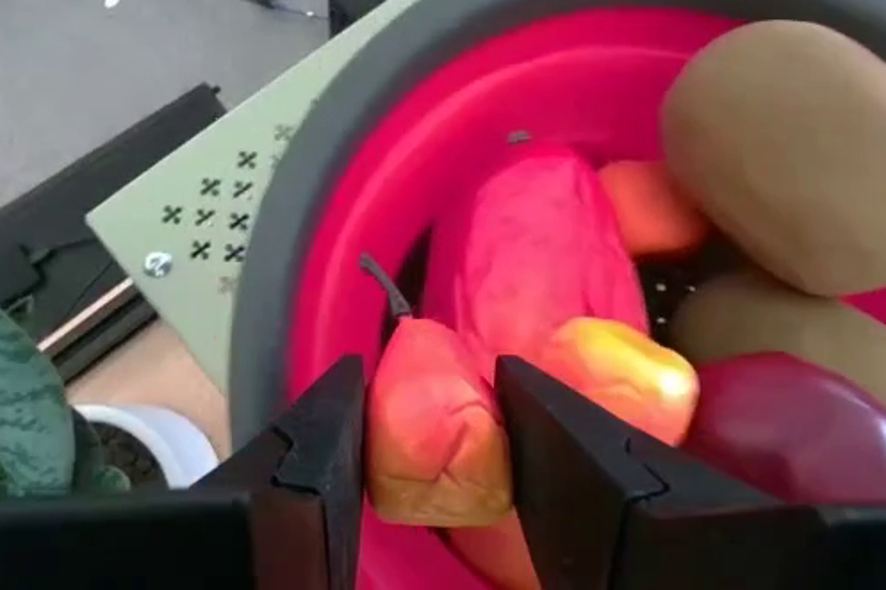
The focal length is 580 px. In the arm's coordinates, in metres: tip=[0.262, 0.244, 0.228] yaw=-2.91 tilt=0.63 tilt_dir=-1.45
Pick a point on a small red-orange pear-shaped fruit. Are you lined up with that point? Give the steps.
Small red-orange pear-shaped fruit: at (425, 416)
Going straight down, the gripper lands at: (432, 375)
Gap right in the image ≈ -0.004 m
Gap up in the image ≈ -0.008 m
Image right, in the arm's axes = (cos(yaw), sin(yaw)) = (cos(-2.91), sin(-2.91)) = (-0.973, -0.230)
Image up, in the arm's axes = (-sin(yaw), cos(yaw)) = (0.230, -0.973)
Move = gap right × image right + gap up × image up = -0.004 × (-0.973, -0.230) + (-0.008) × (0.230, -0.973) = (0.002, 0.009) m
New position = tip + move = (0.262, 0.244) + (0.002, 0.009) = (0.264, 0.253) m
Distance to move = √(0.002² + 0.009²) = 0.009 m
Lined up (within 0.02 m)? 0.009 < 0.02, so yes
